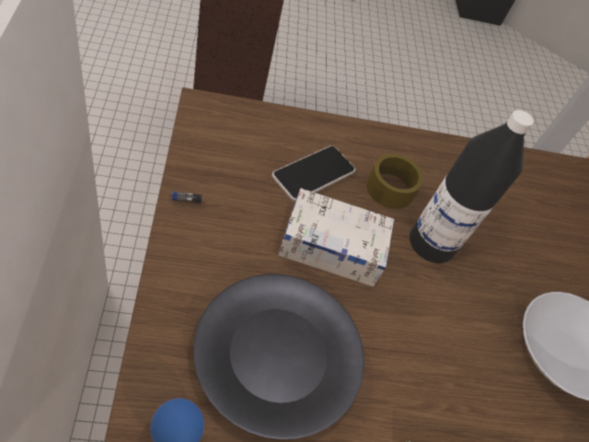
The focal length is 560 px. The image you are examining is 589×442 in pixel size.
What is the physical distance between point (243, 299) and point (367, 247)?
0.699ft

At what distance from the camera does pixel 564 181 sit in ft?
3.88

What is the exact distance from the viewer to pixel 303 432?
2.469ft

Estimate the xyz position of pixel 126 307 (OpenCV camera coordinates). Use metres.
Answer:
(-0.528, 0.271, 1.772)

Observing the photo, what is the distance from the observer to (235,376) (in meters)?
0.79

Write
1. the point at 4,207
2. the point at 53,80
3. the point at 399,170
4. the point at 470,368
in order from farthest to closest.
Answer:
the point at 399,170, the point at 53,80, the point at 470,368, the point at 4,207

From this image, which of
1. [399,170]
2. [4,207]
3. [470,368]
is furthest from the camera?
[399,170]

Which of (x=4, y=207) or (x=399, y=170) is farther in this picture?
(x=399, y=170)

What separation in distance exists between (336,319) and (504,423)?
11.50 inches

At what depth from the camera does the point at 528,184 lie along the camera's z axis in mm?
1155

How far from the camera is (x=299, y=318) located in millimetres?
867

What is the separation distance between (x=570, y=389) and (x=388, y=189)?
1.415 feet

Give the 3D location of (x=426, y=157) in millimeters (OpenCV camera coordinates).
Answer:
(267, -130, 1141)

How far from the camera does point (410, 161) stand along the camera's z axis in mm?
1054

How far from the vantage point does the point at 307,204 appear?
0.92m

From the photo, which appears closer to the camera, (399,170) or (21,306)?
(21,306)

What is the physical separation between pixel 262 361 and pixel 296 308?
0.10 m

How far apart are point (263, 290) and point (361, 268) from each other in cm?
16.0

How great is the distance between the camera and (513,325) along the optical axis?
94.5 centimetres

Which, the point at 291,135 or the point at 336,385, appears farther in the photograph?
the point at 291,135

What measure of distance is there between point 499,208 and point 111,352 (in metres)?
1.18

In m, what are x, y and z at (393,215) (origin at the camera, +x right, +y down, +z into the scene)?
(0.181, -0.011, 1.032)

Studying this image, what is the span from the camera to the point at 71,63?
102.4cm
